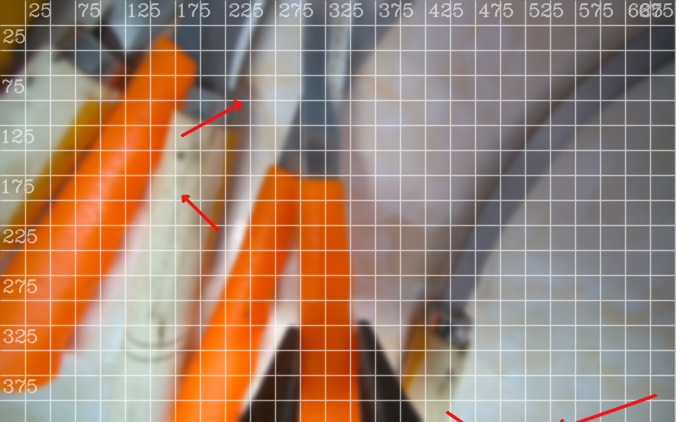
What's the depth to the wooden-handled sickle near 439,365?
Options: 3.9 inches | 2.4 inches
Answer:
3.9 inches
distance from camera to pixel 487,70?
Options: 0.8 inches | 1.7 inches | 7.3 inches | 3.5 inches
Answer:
3.5 inches
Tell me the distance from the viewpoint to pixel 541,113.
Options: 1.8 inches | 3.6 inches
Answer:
3.6 inches
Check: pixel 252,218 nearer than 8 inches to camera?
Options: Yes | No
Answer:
Yes
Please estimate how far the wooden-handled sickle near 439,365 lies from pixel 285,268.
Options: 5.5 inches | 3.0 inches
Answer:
3.0 inches
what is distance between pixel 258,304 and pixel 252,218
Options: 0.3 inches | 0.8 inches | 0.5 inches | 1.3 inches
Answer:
1.3 inches
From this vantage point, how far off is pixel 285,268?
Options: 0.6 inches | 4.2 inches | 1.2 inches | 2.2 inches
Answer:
4.2 inches
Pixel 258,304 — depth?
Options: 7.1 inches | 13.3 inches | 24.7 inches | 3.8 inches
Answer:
3.8 inches
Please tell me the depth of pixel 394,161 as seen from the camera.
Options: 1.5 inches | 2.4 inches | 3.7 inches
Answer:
3.7 inches
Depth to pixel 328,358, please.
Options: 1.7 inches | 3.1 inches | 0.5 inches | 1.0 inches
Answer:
3.1 inches
